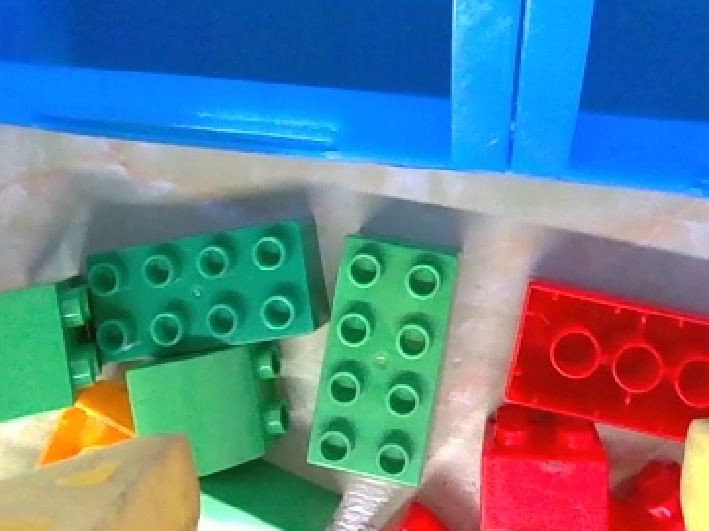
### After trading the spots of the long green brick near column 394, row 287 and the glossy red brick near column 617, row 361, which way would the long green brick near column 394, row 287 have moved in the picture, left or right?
right

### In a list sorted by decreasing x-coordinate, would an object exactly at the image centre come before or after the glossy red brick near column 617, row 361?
after

